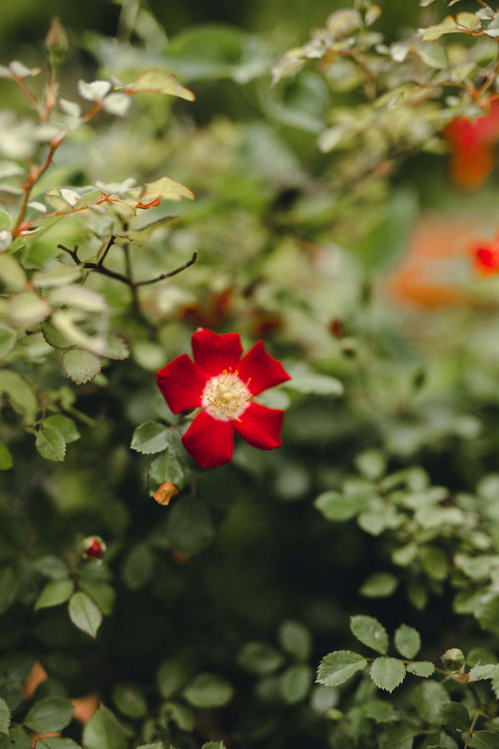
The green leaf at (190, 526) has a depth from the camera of twenty-one centimetres.
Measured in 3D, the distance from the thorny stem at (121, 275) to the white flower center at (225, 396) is five centimetres.
